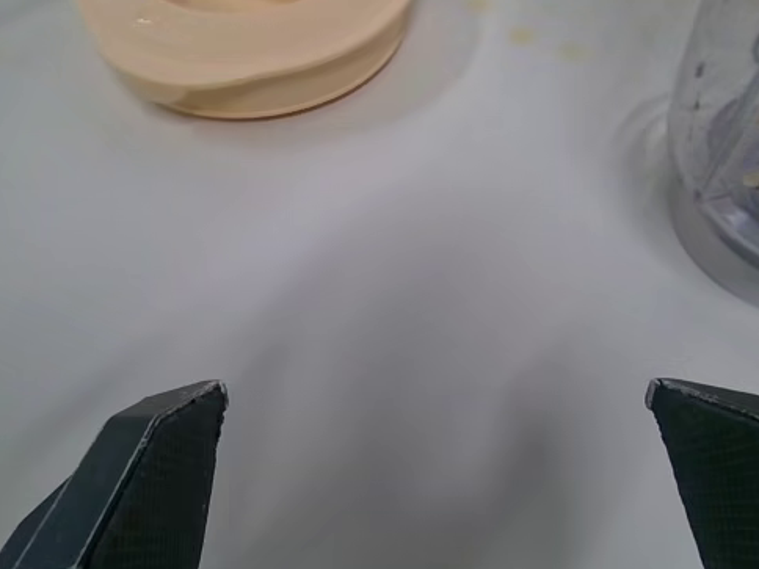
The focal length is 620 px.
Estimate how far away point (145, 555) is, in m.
0.068
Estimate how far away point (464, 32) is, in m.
0.220
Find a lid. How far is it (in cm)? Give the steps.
Position in the image: (253, 39)
Opposite edges: (99, 49), (395, 49)
Apparent size = 395 - 99 = 296 px
Real size ≈ 9.7 cm
Depth = focal length * real size / apparent size = 620 * 9.7 / 296 = 20.3 cm
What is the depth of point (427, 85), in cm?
20.7
